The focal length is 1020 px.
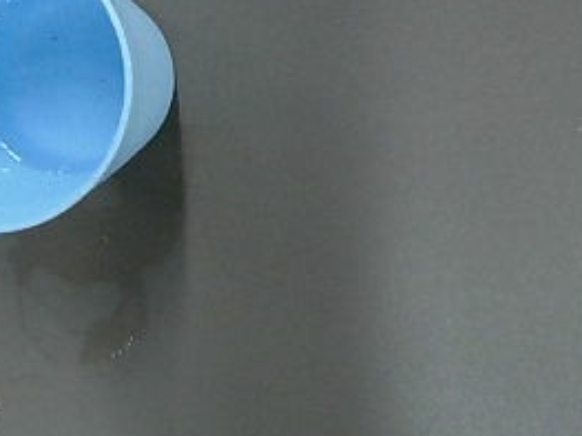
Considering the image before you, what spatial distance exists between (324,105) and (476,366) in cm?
10.0

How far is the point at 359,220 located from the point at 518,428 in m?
0.087

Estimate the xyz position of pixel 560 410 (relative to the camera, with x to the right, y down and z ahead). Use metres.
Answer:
(0.090, 0.064, 0.340)

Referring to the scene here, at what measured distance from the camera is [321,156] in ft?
1.102

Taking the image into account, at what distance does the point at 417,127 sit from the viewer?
1.083 ft

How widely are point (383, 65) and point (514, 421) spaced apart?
0.414 feet

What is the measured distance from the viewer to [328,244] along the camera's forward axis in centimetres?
34.1

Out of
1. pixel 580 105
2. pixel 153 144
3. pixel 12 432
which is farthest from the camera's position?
pixel 12 432

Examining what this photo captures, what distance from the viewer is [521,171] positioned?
328mm

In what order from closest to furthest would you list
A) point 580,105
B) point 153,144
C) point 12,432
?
point 580,105 → point 153,144 → point 12,432

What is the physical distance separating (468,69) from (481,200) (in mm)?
43

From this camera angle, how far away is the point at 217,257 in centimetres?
34.7

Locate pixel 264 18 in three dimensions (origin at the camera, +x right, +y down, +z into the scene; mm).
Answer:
(-9, -65, 331)

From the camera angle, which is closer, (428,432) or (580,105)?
(580,105)

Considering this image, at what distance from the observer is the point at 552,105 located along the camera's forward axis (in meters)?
0.323

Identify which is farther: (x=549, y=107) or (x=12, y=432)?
(x=12, y=432)

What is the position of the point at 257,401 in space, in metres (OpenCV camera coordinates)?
(-0.011, 0.062, 0.354)

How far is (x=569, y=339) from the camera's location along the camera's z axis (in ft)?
1.100

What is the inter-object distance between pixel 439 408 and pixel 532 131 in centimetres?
9.8

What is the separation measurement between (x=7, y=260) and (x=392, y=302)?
13.2 centimetres

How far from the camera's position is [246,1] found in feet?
1.084

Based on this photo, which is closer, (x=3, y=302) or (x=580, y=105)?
(x=580, y=105)

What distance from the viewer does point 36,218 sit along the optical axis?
0.265 meters
